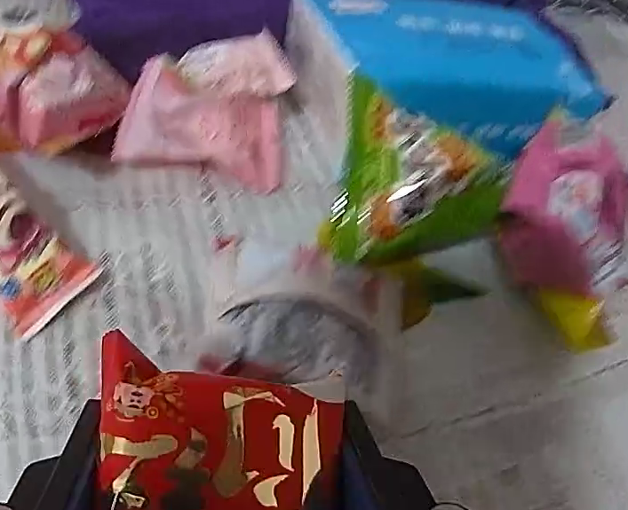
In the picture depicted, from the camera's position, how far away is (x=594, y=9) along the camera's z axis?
0.498 meters

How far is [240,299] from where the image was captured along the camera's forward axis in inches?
7.01

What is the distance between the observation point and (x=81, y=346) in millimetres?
175

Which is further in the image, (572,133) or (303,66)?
(303,66)

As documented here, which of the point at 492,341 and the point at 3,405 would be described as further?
the point at 492,341

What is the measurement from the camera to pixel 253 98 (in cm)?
25.1

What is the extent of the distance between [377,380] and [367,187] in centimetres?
7.1

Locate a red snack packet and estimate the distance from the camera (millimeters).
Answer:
(221, 472), 85 millimeters

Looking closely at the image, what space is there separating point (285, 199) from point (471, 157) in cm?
8.4

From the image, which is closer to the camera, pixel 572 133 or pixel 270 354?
pixel 270 354

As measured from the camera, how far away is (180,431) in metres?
0.087

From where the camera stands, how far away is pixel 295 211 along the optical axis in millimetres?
236

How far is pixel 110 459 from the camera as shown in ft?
0.269

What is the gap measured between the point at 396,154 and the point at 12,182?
0.164 metres

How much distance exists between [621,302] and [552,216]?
115 millimetres

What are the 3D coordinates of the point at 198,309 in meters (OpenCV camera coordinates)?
(-0.042, 0.020, 0.194)

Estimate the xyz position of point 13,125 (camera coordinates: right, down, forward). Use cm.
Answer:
(-13.3, -6.0, 21.4)

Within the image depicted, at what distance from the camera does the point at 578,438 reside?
192mm
